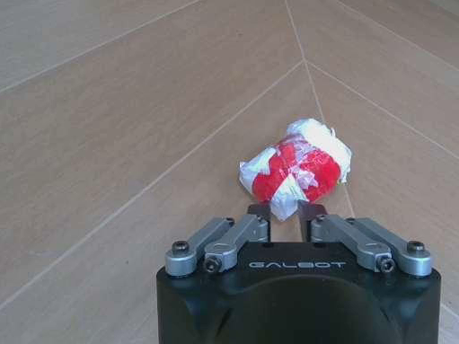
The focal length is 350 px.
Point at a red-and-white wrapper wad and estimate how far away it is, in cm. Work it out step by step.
Pixel: (296, 169)
Edge pixels: (256, 200), (337, 138)
Apparent span = √((337 − 256)² + (200 − 138)²) = 102 px
Real span ≈ 7.0 cm
Distance = focal length × real span / apparent span = 350 × 7.0 / 102 = 24.0 cm
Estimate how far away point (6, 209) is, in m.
0.22
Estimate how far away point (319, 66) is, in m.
0.37
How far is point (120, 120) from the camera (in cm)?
27.5
